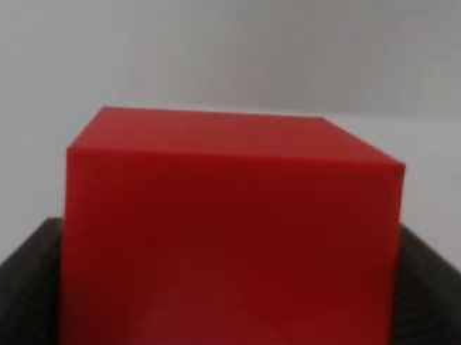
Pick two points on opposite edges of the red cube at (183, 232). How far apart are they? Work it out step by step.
True span ≈ 5.1 cm
Endpoints: (64, 227), (398, 242)
Span in the image = √((398 − 64)² + (242 − 227)²) = 334 px
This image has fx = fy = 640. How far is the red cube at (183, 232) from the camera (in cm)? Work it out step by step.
Distance from the camera = focal length × true span ÷ span in the image = 640 × 5.1 ÷ 334 = 9.8 cm
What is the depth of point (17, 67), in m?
0.19
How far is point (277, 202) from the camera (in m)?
0.10
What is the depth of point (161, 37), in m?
0.19
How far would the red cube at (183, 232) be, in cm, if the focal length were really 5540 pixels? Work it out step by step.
Distance from the camera = focal length × true span ÷ span in the image = 5540 × 5.1 ÷ 334 = 84.6 cm
